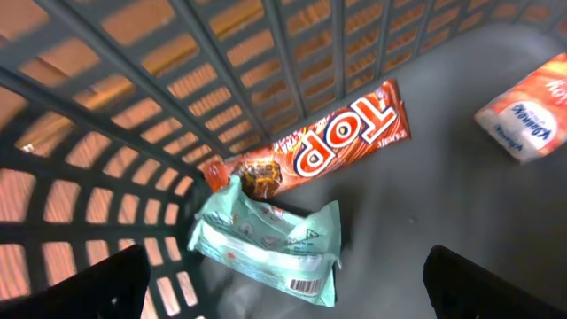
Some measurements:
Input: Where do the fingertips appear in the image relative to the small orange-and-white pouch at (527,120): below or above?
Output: Below.
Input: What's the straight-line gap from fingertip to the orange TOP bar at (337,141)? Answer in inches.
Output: Approx. 5.9 inches.
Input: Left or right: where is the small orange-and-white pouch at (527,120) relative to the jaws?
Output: Right.
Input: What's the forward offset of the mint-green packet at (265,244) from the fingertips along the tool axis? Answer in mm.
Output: Approx. 86 millimetres.
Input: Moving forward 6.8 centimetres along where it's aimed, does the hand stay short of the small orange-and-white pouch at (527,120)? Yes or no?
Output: Yes.
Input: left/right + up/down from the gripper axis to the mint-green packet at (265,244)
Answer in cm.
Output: Left: 1.4 centimetres, then down: 7.1 centimetres.
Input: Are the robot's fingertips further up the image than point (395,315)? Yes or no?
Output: Yes.
